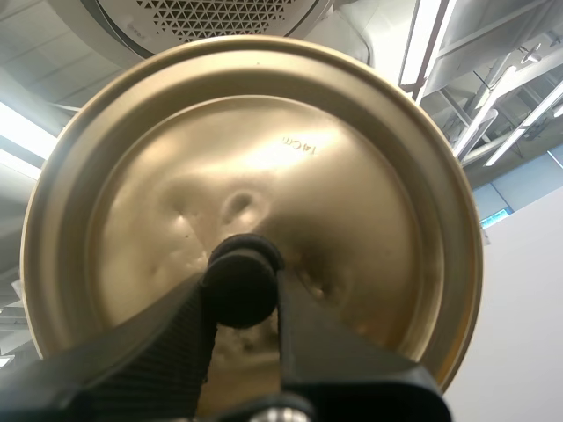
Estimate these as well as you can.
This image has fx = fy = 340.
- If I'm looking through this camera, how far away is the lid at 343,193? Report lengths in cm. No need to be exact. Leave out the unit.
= 14
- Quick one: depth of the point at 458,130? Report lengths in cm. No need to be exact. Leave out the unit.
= 190
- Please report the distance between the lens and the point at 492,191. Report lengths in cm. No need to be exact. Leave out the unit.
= 306
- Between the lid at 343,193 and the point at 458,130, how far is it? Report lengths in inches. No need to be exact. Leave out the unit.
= 80
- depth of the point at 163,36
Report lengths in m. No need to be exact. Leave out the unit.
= 0.61
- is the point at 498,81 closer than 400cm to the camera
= Yes.
